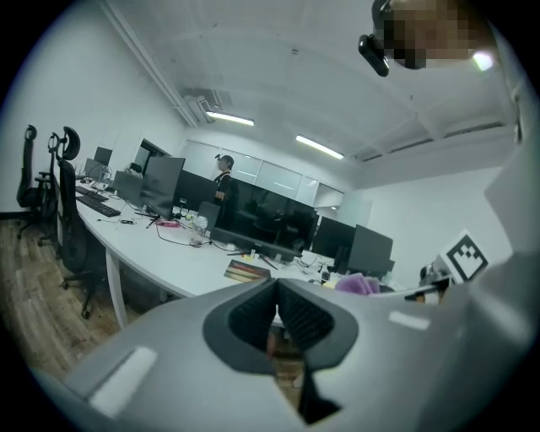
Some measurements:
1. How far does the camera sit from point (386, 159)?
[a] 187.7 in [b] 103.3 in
[b]
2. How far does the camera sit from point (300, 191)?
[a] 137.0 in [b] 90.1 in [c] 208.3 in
[a]
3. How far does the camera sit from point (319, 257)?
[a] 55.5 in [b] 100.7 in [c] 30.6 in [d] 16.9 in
[a]
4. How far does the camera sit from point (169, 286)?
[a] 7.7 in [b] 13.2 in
[b]
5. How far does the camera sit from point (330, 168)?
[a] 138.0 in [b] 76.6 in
[a]
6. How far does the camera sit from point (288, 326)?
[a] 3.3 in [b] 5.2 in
[a]
